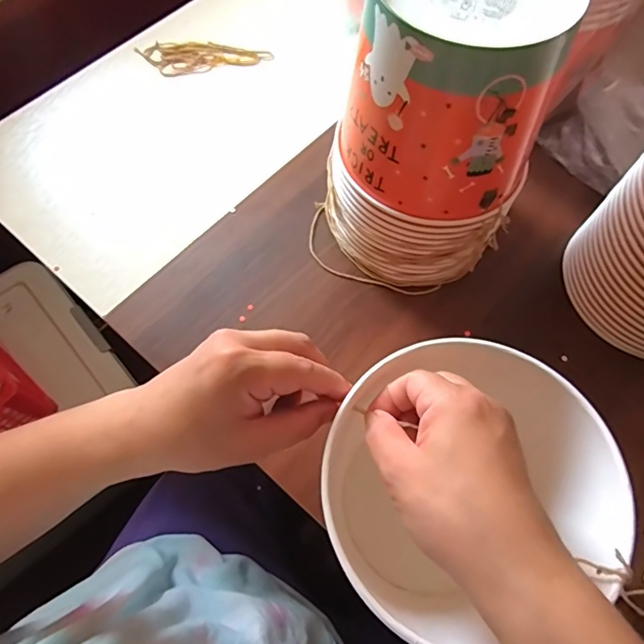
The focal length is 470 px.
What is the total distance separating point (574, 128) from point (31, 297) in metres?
0.937

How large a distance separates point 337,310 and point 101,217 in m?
0.263

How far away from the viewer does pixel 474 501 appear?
191mm

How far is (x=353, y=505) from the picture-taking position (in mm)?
357

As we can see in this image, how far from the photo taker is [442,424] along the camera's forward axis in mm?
216

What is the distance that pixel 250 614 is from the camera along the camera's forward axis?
1.339 ft

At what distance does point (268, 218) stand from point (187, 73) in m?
0.249

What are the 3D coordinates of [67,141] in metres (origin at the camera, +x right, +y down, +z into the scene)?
(-0.283, -0.201, 0.527)

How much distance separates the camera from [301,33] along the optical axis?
689mm

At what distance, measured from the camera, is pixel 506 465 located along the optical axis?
201mm

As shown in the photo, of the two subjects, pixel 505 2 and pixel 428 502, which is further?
pixel 505 2

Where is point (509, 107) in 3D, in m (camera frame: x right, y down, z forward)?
(0.117, -0.134, 0.292)

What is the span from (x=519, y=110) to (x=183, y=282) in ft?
1.036

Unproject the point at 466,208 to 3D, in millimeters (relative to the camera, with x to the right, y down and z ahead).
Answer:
(112, -88, 361)

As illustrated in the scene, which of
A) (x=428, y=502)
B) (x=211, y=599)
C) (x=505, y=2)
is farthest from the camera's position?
(x=211, y=599)

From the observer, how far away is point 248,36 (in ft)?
2.184

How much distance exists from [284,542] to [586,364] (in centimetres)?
43.9

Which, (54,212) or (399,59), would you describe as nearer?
(399,59)

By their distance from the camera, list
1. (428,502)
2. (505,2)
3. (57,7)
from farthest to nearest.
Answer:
1. (57,7)
2. (505,2)
3. (428,502)

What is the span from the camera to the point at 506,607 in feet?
0.575

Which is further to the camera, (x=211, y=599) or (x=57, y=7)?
(x=57, y=7)

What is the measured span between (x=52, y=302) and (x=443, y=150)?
2.765 feet

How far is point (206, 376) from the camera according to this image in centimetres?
23.7
